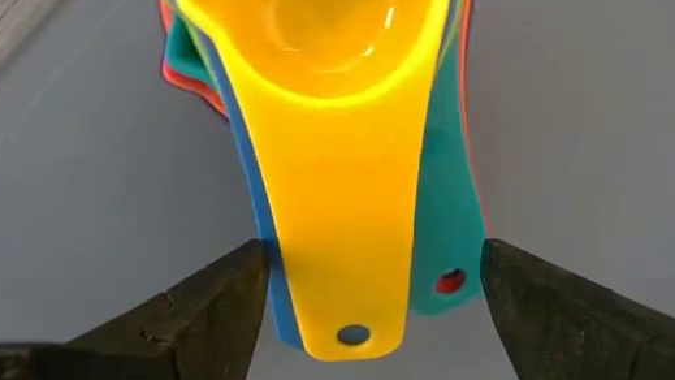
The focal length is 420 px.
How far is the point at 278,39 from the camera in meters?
0.086

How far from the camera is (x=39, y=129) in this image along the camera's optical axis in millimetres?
159

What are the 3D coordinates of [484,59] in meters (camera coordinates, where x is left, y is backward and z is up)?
(-0.061, -0.173, 0.054)

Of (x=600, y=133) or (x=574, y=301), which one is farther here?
(x=600, y=133)

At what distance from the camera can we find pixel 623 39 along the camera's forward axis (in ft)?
0.583

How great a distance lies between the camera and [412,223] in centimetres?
9.6

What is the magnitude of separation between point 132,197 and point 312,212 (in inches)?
4.05

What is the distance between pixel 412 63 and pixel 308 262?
5.1 centimetres

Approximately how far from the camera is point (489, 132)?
176mm

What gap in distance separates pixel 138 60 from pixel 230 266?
0.368ft

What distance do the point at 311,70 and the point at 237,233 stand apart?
99 millimetres

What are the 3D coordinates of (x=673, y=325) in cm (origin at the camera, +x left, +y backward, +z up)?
(-5.1, -6.3, -2.1)

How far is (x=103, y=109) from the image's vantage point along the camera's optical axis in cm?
16.1

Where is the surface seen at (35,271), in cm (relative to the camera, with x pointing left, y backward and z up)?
(11.8, -16.4, -3.2)

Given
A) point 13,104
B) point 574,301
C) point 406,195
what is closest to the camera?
point 574,301

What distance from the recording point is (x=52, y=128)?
0.523ft

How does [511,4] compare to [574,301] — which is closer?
[574,301]

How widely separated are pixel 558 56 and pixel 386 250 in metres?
0.132

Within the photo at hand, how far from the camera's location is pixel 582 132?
0.588 feet

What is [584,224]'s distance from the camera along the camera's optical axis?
183 mm

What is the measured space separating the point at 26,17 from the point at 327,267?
15.0 cm

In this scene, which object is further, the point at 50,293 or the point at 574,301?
the point at 50,293

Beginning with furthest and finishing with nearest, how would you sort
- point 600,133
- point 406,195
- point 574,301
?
point 600,133, point 406,195, point 574,301
